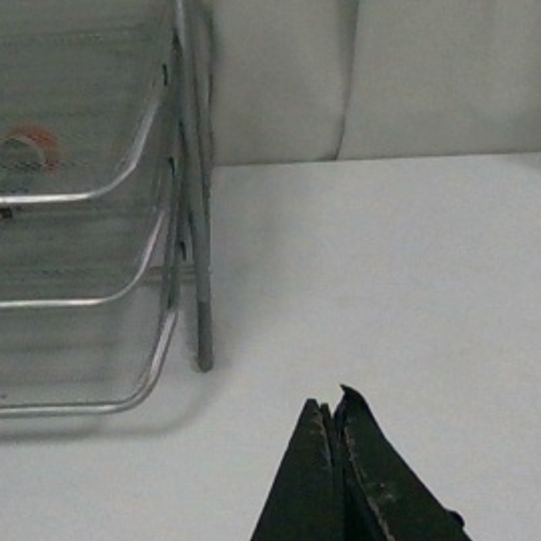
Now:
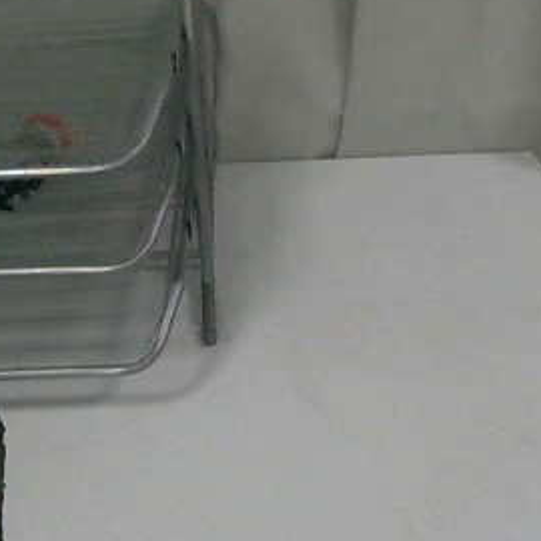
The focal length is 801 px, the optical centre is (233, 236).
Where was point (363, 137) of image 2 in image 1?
[366, 138]
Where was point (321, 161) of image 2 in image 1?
[323, 163]
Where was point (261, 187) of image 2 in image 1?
[260, 193]
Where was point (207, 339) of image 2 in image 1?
[203, 365]
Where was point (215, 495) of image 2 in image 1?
out of view
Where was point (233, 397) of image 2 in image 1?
[231, 431]
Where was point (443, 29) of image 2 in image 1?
[452, 26]
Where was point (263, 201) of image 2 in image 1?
[262, 209]
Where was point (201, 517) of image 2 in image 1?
out of view
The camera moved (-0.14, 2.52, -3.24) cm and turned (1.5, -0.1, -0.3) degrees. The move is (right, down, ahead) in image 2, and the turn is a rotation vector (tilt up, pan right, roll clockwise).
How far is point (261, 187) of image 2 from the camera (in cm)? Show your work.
Same point in image 1: (260, 193)
Lens distortion: small
Without the rotation = (260, 193) rotated by (-1.5, 0.1, 0.3) degrees = (262, 214)
Shift in y = 214 - 187 = 27 px
Pixels from centre = 214 - 236 = -22 px
Depth = (focal length × move down - pixels from centre × move ahead) / shift = (801 × 2.52 - (-22) × (-3.24)) / 27 = (2018.52 - 71.28) / 27 = 1947.24 / 27 = 72.1 cm
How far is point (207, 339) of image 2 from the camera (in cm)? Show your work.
Same point in image 1: (203, 365)
Lens distortion: small
Without the rotation = (203, 365) rotated by (-1.5, 0.1, 0.3) degrees = (204, 386)
Shift in y = 386 - 339 = 47 px
Pixels from centre = 386 - 236 = 150 px
Depth = (focal length × move down - pixels from centre × move ahead) / shift = (801 × 2.52 - 150 × (-3.24)) / 47 = (2018.52 - (-486)) / 47 = 2504.52 / 47 = 53.3 cm
